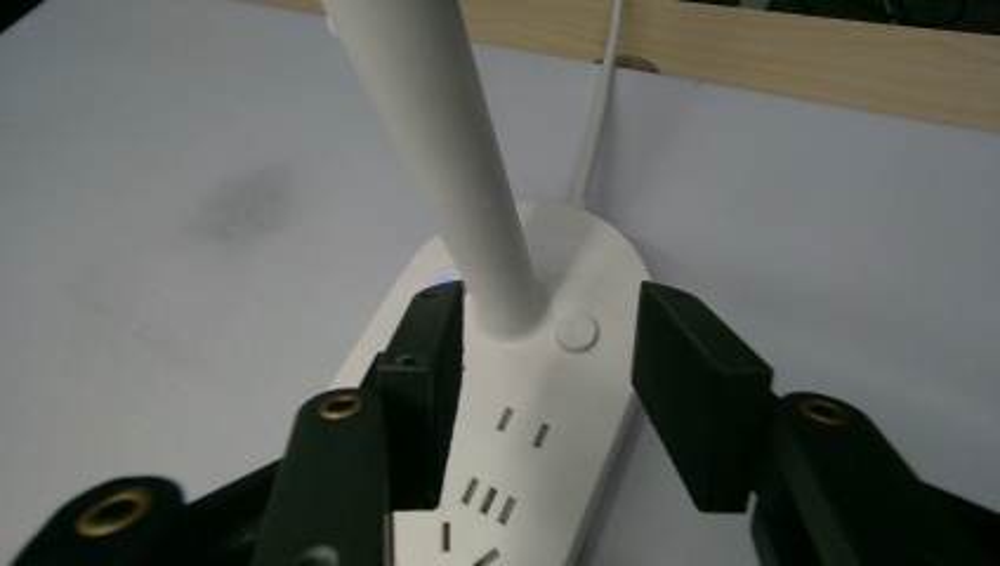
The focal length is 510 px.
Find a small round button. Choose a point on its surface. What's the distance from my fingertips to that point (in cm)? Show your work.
Where the fingertips would meet: pixel (539, 312), depth ≈ 11.2 cm
Small round button: pixel (574, 331), depth ≈ 17.2 cm
Forward = object depth - fingertip depth = 17.2 - 11.2 = 6.0 cm
Right of the fingertips ≈ 1.6 cm
Down from the fingertips ≈ 1.0 cm
Distance = √(forward² + right² + down²) = √(6.0² + 1.6² + 1.0²) = 6.3 cm
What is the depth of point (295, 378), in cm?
22.1
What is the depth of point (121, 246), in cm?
29.0
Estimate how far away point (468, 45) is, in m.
0.095
